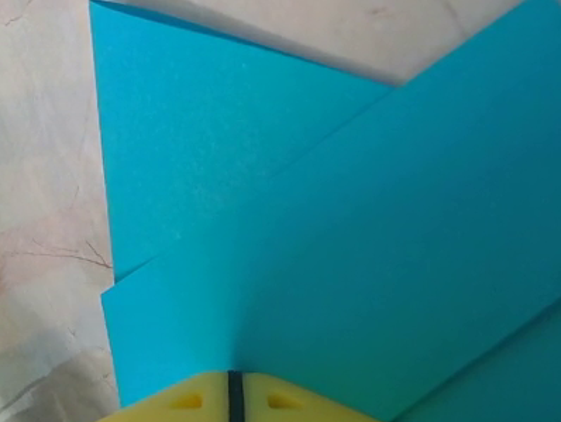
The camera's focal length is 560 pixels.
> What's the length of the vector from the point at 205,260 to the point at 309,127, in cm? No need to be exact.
3
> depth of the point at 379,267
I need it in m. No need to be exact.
0.07
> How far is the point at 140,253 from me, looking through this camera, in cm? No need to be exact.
10
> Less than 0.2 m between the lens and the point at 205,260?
Yes
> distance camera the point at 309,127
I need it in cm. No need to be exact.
6
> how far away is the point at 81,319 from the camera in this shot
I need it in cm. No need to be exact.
14
